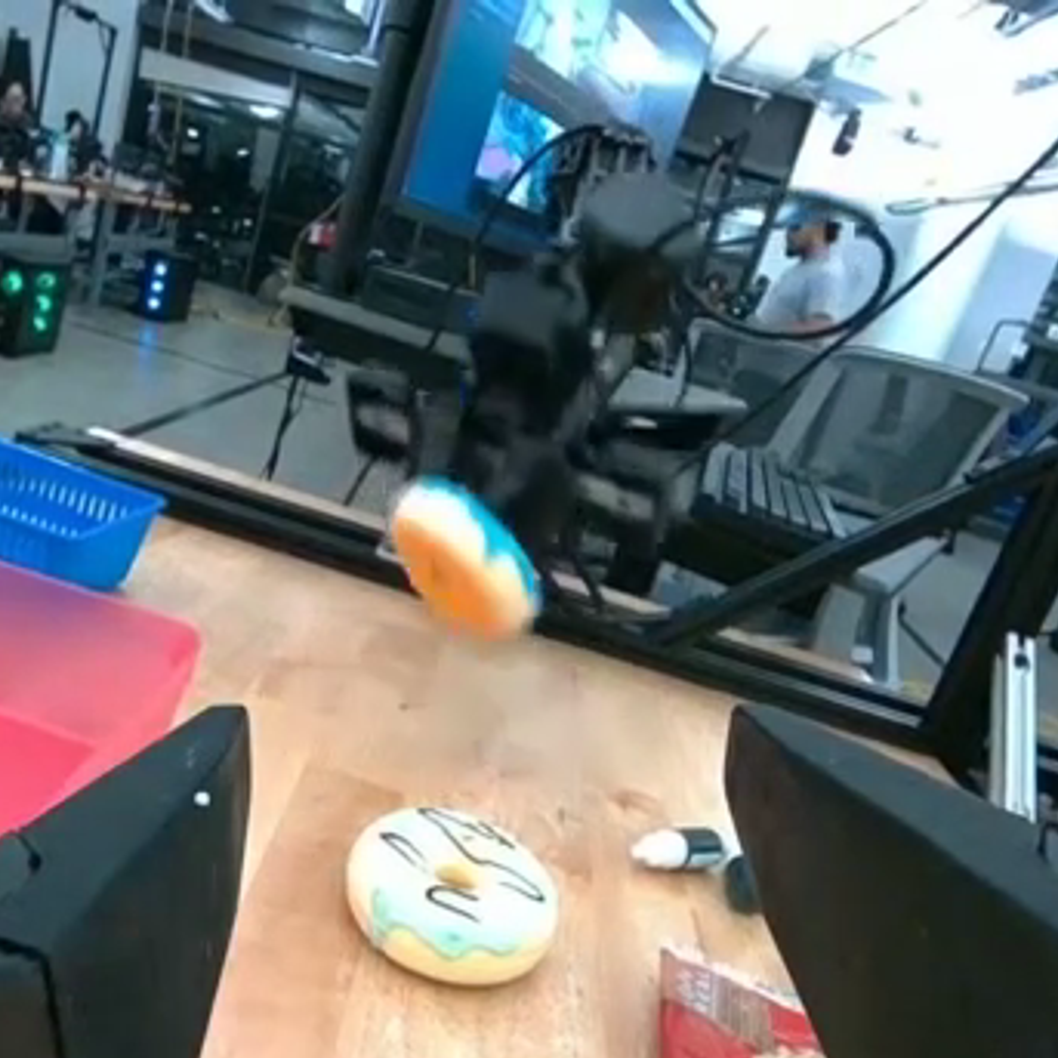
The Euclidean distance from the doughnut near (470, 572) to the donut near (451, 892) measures fifteen centimetres.
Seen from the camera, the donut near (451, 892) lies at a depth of thirty-seven centimetres.
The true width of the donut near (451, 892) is eight centimetres.
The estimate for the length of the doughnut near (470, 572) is nine centimetres.
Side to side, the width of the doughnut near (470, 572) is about five centimetres.
